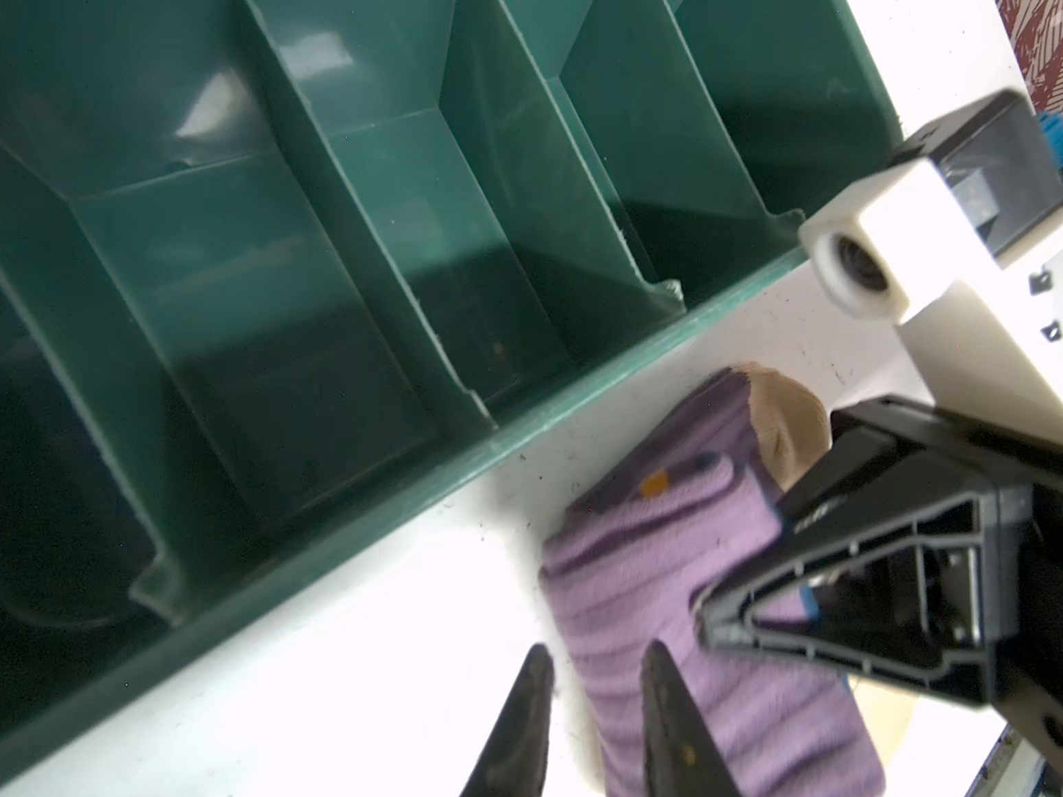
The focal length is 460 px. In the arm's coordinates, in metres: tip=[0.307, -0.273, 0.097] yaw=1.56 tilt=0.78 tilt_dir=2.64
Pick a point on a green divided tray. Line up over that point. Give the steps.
Green divided tray: at (285, 366)
Where the gripper would land: (493, 600)
Gap right in the image ~ -0.072 m
Gap up in the image ~ 0.074 m
Image right, in the arm's axes = (cos(yaw), sin(yaw)) = (cos(1.56), sin(1.56)) = (0.011, 1.000)
Image up, in the arm's axes = (-sin(yaw), cos(yaw)) = (-1.000, 0.011)
Move = gap right * image right + gap up * image up = -0.072 * (0.011, 1.000) + 0.074 * (-1.000, 0.011) = (-0.075, -0.071) m
Goal = tip + move = (0.307, -0.273) + (-0.075, -0.071) = (0.232, -0.344) m
Distance to move = sqrt((-0.075)**2 + (-0.071)**2) = 0.103 m
Lined up already (within 0.02 m)? 0.103 >= 0.02, so no
